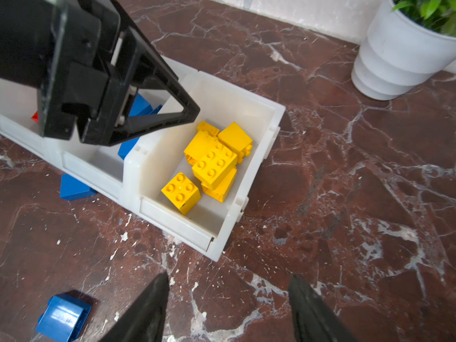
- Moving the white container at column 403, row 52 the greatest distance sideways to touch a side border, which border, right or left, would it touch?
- left
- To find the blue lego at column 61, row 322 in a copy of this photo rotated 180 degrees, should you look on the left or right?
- right
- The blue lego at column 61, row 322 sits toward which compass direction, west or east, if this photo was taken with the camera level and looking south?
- east
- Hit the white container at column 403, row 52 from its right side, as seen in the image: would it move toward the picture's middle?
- yes
